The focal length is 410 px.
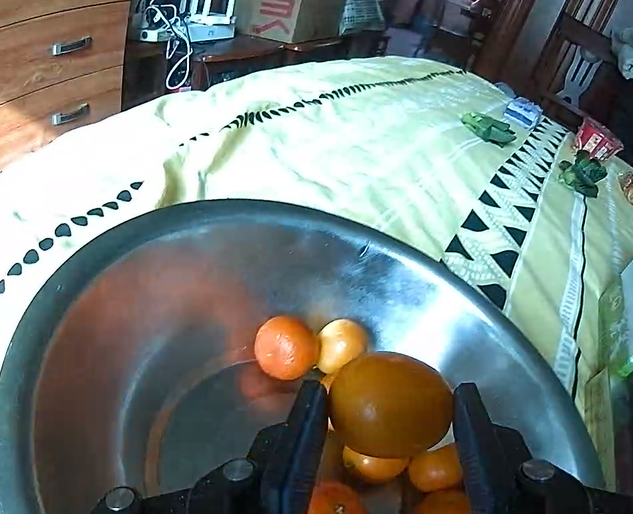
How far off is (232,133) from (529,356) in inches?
15.49

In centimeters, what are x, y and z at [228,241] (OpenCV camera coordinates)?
(-5.0, -0.9, 23.0)

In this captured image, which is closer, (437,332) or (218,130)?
(437,332)

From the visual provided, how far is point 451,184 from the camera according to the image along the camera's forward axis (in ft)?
1.729

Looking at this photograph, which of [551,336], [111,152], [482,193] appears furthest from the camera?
[482,193]

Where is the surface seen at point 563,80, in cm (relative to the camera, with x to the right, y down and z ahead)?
(115.3, -90.4, 160.9)

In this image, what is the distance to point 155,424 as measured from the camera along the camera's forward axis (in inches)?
7.57

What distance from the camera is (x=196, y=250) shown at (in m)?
0.216

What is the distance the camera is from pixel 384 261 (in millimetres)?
269

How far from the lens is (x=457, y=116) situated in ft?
2.590

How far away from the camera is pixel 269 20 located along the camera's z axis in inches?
54.26

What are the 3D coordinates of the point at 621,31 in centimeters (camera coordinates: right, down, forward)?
(121.3, -100.8, 117.9)

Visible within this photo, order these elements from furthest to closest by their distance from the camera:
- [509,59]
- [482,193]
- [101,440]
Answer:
1. [509,59]
2. [482,193]
3. [101,440]

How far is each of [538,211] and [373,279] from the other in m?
0.399

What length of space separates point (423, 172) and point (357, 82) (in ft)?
1.081

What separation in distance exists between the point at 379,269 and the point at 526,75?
1.990 metres

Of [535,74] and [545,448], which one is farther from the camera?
[535,74]

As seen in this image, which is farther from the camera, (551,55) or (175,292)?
(551,55)

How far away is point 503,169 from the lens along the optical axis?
24.67 inches

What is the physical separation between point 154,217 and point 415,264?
6.58 inches

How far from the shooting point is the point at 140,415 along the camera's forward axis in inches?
7.24

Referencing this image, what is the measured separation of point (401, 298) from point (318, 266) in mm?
60

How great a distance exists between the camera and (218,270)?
22.9 centimetres
